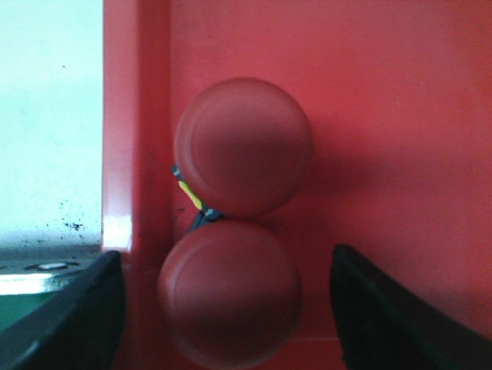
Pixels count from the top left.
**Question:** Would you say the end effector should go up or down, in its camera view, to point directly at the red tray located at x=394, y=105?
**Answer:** up

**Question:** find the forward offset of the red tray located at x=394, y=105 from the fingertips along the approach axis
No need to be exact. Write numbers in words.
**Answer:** ninety-two millimetres

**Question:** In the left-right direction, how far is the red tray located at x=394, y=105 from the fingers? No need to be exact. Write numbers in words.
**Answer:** right seventy-five millimetres

